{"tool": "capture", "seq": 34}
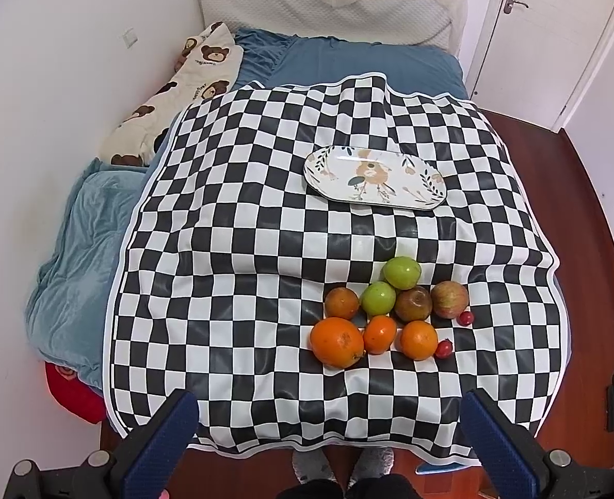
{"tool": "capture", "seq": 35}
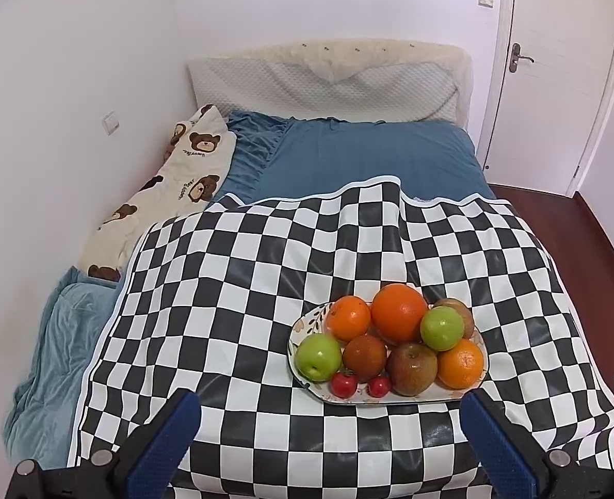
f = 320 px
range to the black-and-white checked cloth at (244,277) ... 44.5 cm
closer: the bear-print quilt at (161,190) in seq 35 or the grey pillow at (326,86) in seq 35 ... the bear-print quilt
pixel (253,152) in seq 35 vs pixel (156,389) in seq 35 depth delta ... 110.9 cm
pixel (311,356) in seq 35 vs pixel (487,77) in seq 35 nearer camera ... pixel (311,356) in seq 35
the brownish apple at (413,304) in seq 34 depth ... 49.1 cm
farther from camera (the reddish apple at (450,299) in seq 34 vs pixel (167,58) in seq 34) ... pixel (167,58) in seq 34
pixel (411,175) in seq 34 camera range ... 60.9 cm
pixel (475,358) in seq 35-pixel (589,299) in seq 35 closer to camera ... pixel (475,358) in seq 35
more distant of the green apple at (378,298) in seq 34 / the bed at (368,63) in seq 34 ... the bed
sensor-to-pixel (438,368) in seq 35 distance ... 34.6 cm
